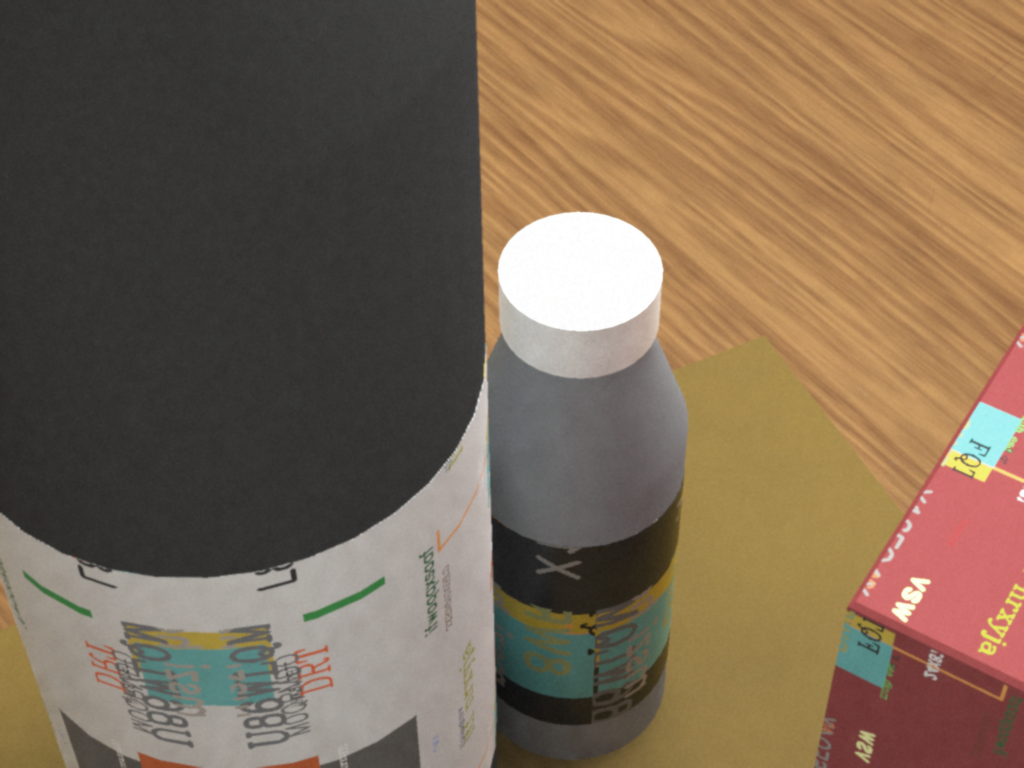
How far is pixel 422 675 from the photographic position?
0.347 m

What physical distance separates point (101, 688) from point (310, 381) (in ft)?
0.286

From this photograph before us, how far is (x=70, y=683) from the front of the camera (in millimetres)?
339

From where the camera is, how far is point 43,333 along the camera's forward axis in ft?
0.859

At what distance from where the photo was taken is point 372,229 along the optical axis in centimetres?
26.2

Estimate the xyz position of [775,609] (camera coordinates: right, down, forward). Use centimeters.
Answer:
(6.3, 5.4, 48.2)

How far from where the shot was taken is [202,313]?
0.845ft

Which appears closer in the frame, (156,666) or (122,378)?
(122,378)

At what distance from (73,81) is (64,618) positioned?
4.46 inches

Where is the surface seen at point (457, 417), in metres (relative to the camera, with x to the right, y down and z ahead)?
(-0.008, 0.005, 0.312)

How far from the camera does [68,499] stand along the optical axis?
29.1 centimetres

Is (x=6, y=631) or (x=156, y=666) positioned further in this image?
(x=6, y=631)

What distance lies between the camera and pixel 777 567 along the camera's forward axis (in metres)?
0.490

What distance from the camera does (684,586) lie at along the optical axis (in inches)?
19.17

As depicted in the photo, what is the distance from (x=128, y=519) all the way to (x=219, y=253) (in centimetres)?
5.7

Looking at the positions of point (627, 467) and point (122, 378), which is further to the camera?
point (627, 467)

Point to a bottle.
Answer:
[582,487]

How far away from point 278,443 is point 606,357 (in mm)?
97
